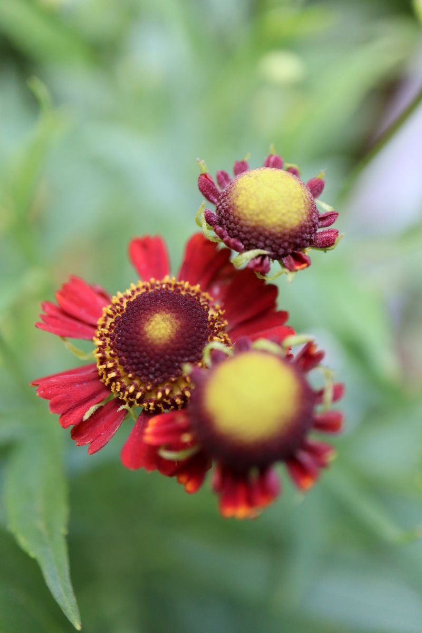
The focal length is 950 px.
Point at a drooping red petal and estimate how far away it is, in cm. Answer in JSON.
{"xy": [72, 392], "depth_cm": 14.2}
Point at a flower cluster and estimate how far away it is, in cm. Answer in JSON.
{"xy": [206, 349], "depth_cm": 13.2}
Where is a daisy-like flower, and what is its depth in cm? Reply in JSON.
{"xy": [149, 339], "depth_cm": 14.4}
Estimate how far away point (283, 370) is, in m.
0.126
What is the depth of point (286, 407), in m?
0.123
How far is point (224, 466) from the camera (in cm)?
12.6
